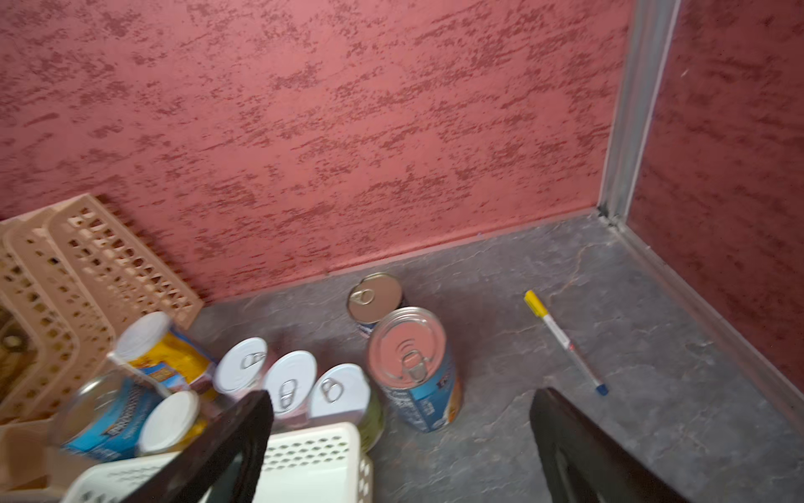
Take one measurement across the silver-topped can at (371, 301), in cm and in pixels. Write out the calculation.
True span ≈ 7.2 cm
Opposite edges: (351, 317), (399, 281)
Apparent span = √((399 - 351)² + (317 - 281)²) = 60 px
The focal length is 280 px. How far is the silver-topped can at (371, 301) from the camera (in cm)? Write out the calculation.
Depth = focal length × true span / apparent span = 280 × 7.2 / 60 = 33.6 cm
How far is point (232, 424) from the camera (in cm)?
7.8
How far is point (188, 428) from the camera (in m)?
0.342
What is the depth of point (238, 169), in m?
0.473
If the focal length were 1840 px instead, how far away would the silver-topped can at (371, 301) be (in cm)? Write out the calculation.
Depth = focal length × true span / apparent span = 1840 × 7.2 / 60 = 220.8 cm
